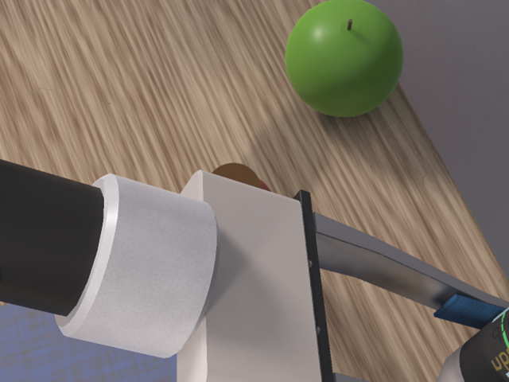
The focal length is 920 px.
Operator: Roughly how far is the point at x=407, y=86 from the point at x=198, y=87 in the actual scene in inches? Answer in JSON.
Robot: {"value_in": 31.6}
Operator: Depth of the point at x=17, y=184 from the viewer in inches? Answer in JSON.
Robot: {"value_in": 12.9}
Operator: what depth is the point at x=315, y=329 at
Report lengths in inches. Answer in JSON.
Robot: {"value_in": 14.7}
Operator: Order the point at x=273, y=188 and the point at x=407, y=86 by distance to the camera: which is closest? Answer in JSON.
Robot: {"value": "point at x=273, y=188"}
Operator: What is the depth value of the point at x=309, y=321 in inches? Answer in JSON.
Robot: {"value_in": 14.7}
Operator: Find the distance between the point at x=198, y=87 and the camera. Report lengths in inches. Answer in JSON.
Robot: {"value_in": 25.8}
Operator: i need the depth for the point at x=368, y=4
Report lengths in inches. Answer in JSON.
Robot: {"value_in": 23.9}
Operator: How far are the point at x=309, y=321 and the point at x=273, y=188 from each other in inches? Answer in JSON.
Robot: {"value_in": 10.1}
